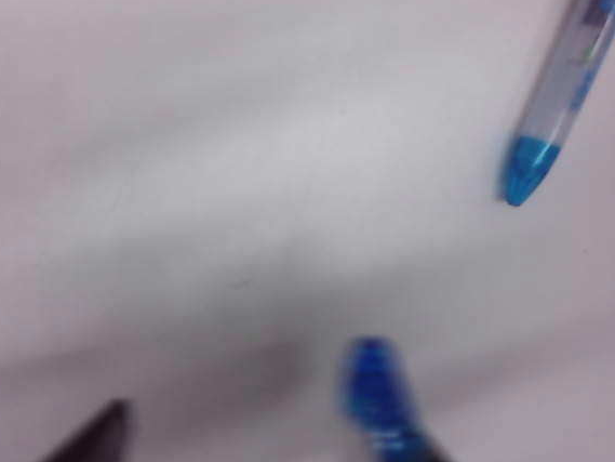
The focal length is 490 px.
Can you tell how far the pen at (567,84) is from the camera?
Maybe 0.122 metres.

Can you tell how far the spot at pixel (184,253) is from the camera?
Maybe 0.125 metres.

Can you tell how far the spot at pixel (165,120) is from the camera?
Maybe 0.117 metres.

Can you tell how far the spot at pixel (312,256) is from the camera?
Maybe 0.129 metres.

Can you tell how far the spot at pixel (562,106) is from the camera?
Maybe 0.122 metres.

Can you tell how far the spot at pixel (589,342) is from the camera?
Maybe 0.145 metres.

